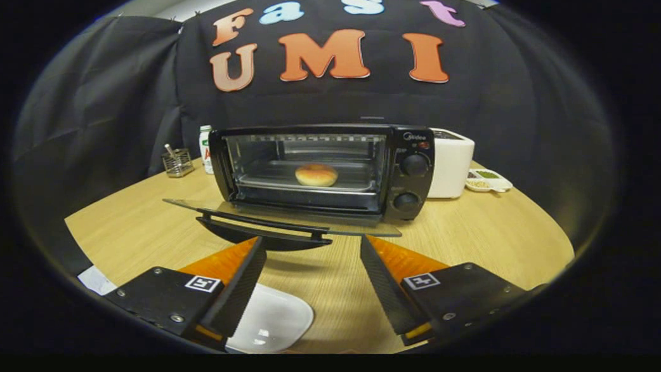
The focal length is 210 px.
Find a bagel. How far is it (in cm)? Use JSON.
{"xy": [317, 174], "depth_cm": 37.1}
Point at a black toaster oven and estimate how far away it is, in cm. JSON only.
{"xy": [385, 178], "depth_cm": 28.5}
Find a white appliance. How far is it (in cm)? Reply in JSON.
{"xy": [452, 145], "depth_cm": 34.9}
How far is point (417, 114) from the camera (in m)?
0.73
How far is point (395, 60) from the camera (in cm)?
65.4
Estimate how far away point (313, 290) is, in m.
0.21
